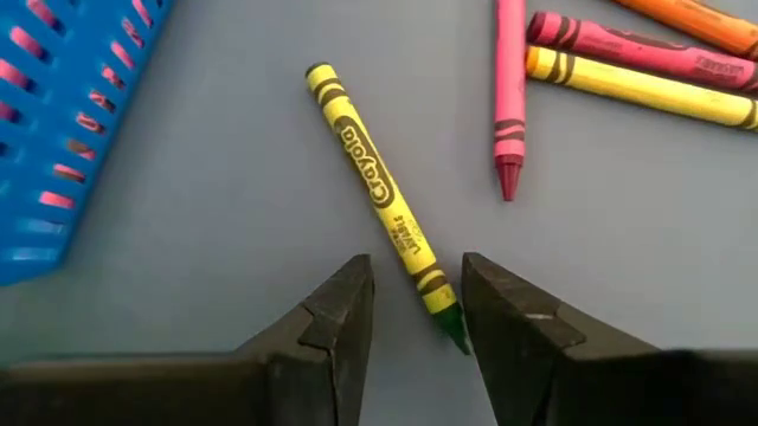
### After rotating the image 180 degrees, is the pink crayon at column 509, row 96 on the left or right of the yellow wrapper at column 378, row 187?
Options: right | left
left

### To look directly at the pink crayon at column 509, row 96, should a person sharing the camera's viewpoint turn left or right?
Options: left | right
right

